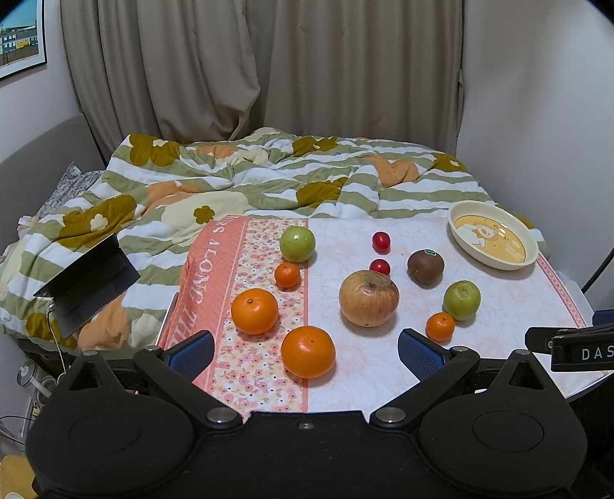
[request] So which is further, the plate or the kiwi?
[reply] The plate.
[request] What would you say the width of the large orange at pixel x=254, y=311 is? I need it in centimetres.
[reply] Roughly 5.7 centimeters.
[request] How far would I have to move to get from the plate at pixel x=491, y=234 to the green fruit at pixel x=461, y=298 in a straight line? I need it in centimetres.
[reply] Roughly 25.3 centimeters.
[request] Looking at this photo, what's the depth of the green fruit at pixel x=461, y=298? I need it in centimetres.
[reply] Roughly 33.2 centimeters.
